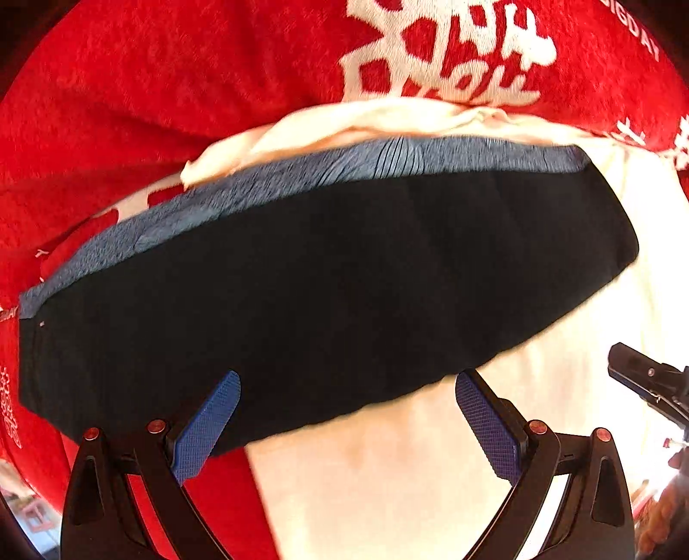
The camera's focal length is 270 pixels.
Which one's further back, the pants near (327,293) or the point at (178,178)? Answer: It would be the point at (178,178).
Range to the point at (128,205) (inches)? Answer: Approximately 7.9 inches.
Looking at this photo, would you say the point at (173,225) is nearer to the camera than the point at (208,497)? (yes/no) Answer: No
Where along the depth axis is the point at (434,222), counting from the camera (inches)? Answer: Its depth is about 7.3 inches.
Determine the distance from the point at (173,225) to the pants near (327,293). Measure in inches. Answer: About 5.8 inches, straight-line.
How much distance separates the camera from the point at (299,269) (inches)? Answer: The depth is 7.1 inches.
What's the camera's distance to the point at (119,228) (inches)? Answer: That's 7.6 inches.
Calculate the distance from the point at (128,205) to the point at (434,222). Measure in inches. Answer: Roughly 11.6 inches in a straight line.
